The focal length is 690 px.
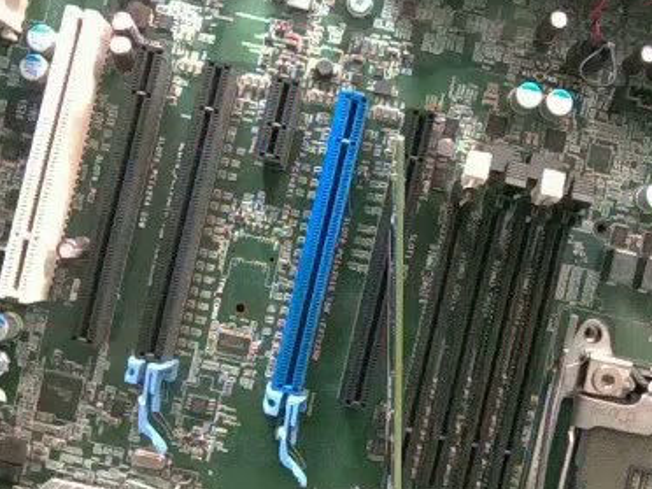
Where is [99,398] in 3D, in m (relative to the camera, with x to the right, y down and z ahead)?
(-0.069, 0.047, 0.214)

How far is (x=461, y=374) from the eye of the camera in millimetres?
209

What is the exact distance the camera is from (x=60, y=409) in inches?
8.44

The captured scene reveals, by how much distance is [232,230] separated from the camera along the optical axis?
21.5cm

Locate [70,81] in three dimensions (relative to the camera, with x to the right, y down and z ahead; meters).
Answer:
(-0.073, -0.047, 0.203)

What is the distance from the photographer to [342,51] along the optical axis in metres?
0.215

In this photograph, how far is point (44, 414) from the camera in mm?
214

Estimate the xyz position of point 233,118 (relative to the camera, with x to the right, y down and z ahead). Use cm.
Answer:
(-2.8, -3.9, 21.5)

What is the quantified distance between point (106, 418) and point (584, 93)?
17.9 centimetres

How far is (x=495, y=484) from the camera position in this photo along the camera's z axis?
0.683 ft

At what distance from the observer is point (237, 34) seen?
8.49 inches

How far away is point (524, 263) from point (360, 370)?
0.060 meters

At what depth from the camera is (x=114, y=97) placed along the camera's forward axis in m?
0.216

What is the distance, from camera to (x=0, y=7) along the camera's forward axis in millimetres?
203

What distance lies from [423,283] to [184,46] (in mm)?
104

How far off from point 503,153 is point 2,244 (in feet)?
0.510

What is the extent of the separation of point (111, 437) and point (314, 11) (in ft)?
0.478
